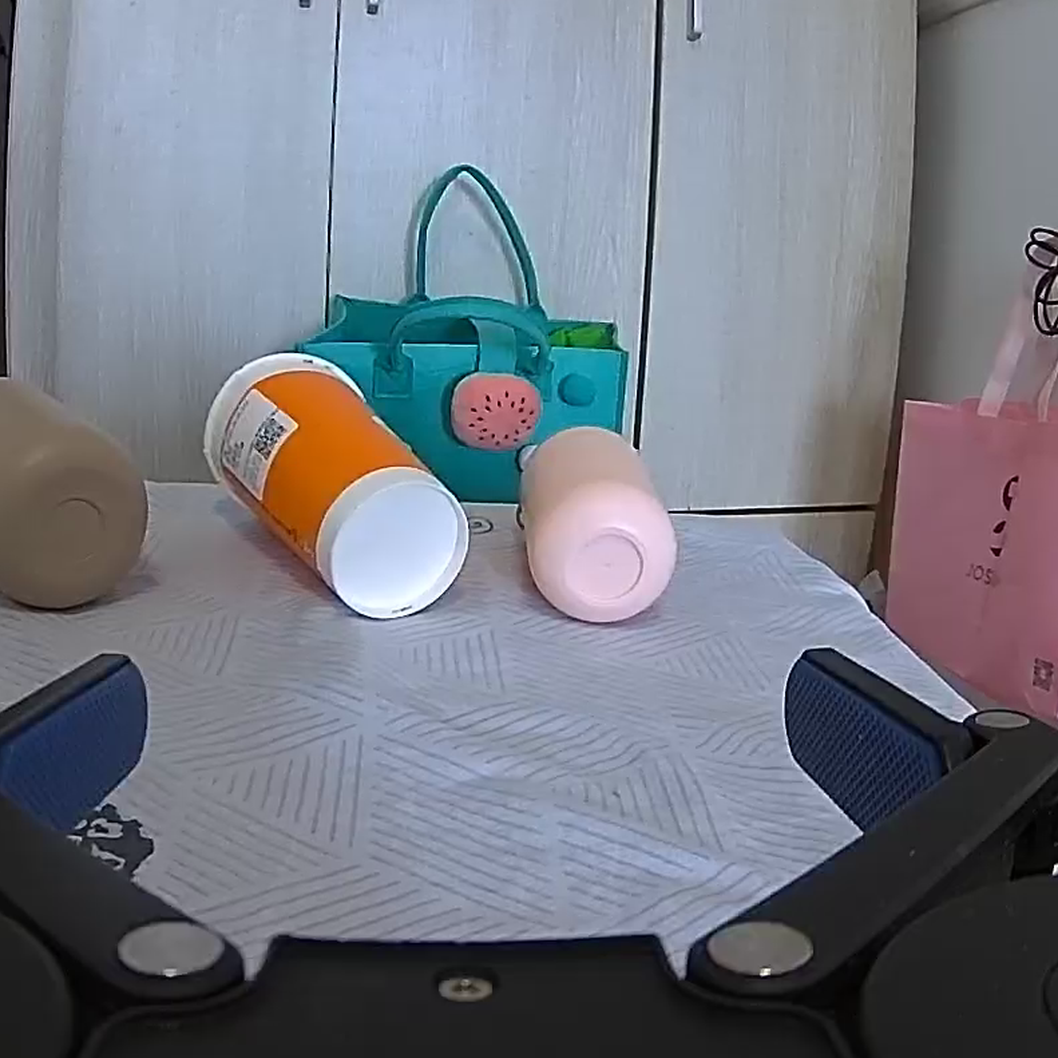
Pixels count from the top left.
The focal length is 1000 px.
[request] Suppose the camera were aimed squarely at the pink cup seen at (594,524). Which way, right or left, should it pan to center the taupe cup seen at (36,491)?
[reply] Left
[request] Does hugging the left side of the frame give less or more clearance from the taupe cup seen at (36,491) than hugging the right side?
[reply] Less
